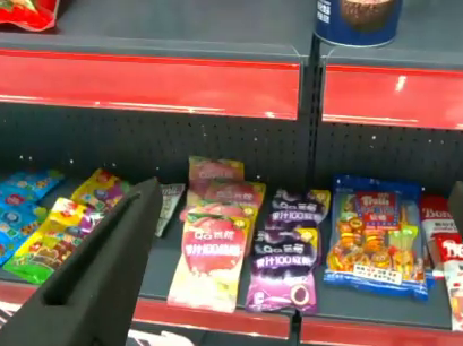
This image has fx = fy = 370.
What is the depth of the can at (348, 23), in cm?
27.9
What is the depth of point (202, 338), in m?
0.930
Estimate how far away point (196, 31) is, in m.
0.290
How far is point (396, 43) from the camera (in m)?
0.269
